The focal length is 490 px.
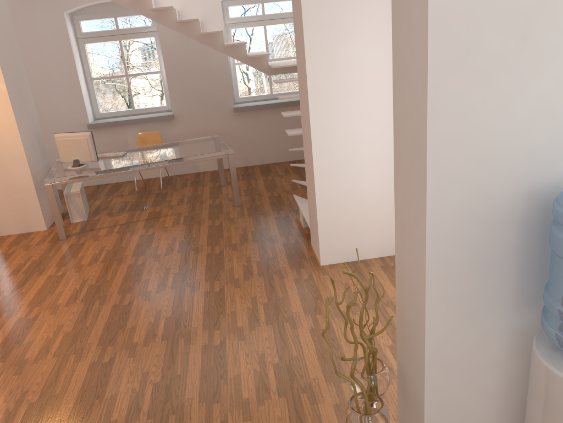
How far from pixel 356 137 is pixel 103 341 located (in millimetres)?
2633

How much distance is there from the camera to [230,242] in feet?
17.3

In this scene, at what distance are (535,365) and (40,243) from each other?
5505mm

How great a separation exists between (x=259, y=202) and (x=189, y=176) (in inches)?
79.4

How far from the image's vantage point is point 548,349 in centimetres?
181

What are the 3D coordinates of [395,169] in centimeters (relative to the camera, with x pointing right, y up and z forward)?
(48, 18, 208)

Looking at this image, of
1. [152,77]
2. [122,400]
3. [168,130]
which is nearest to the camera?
[122,400]

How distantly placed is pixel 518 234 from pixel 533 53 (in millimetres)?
663

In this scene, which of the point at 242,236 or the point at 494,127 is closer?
the point at 494,127

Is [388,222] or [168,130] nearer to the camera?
[388,222]

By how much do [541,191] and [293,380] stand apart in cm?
196

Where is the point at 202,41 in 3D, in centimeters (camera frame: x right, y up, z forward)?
(-112, 238, 685)

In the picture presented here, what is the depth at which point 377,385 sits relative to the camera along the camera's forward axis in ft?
7.53

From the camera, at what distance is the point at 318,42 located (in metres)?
3.90

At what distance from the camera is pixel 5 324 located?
4.13m

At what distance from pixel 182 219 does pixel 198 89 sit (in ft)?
8.49

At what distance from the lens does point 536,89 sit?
1682 mm

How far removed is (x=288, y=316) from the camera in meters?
3.82

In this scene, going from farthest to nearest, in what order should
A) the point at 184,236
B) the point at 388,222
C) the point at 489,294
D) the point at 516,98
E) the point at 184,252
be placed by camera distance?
1. the point at 184,236
2. the point at 184,252
3. the point at 388,222
4. the point at 489,294
5. the point at 516,98

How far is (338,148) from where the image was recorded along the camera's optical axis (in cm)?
421

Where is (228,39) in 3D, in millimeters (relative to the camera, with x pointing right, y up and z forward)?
(-851, 2748, 7824)

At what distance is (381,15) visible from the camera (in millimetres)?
3885
